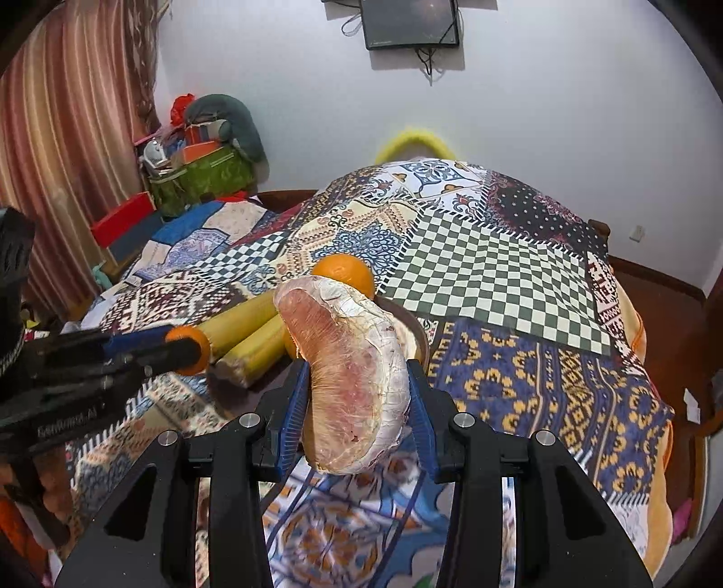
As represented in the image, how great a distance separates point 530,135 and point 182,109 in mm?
2030

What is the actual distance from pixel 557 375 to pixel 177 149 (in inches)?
70.25

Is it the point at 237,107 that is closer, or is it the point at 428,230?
the point at 428,230

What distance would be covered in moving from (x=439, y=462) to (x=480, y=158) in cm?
132.6

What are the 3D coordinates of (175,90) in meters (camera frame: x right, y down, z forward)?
(-1.261, -1.487, 1.253)

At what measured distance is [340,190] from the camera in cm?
49.9

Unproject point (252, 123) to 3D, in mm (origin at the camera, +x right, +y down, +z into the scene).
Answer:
(-557, -983, 1258)

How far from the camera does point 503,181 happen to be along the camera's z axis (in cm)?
41.4

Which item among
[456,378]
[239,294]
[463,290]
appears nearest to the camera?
[456,378]

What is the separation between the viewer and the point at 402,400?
9.6cm

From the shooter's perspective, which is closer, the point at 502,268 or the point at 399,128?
the point at 502,268

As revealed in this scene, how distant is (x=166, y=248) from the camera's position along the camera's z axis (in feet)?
2.513

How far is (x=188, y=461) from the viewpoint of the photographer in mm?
60

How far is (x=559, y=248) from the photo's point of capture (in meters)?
0.323

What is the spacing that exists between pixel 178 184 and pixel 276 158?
1.936 ft

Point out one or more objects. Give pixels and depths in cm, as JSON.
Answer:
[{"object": "wrapped pomelo wedge", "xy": [355, 376], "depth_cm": 10.5}]

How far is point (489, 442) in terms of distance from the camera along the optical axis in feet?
0.207

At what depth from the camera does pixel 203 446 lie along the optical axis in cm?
6.6
